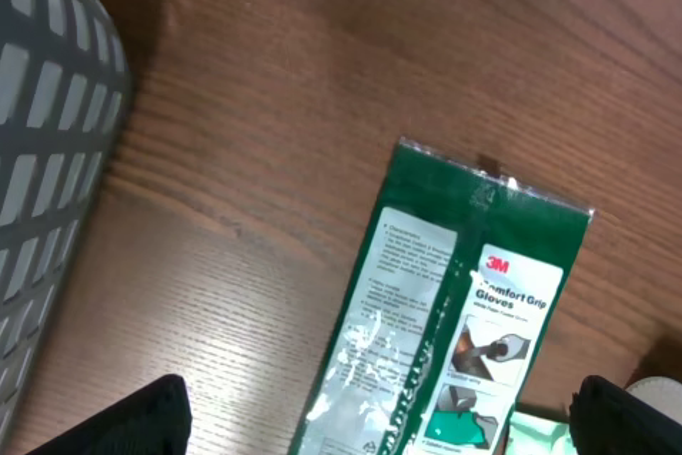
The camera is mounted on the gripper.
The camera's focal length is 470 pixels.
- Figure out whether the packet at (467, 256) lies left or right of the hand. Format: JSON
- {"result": "right"}
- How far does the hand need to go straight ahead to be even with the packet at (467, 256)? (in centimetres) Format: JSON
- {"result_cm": 19.2}
